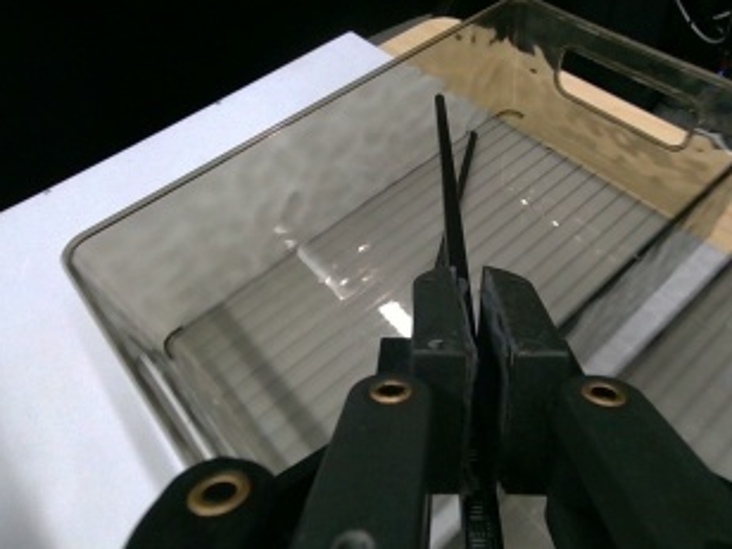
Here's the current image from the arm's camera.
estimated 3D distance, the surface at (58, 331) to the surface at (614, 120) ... 12 inches
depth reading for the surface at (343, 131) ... 10 inches
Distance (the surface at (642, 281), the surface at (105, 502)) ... 9 inches
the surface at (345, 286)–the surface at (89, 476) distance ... 5 inches
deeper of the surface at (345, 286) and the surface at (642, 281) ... the surface at (345, 286)
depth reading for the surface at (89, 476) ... 9 inches
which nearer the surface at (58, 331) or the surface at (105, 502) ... the surface at (105, 502)
